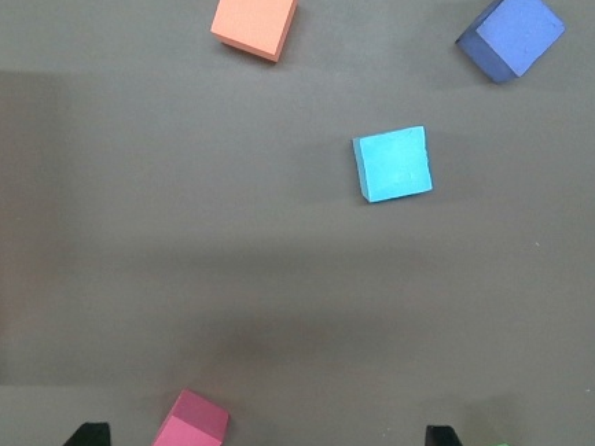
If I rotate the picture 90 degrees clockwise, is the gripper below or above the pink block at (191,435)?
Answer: below
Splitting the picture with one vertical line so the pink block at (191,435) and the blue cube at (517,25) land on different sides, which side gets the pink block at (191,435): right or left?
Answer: left
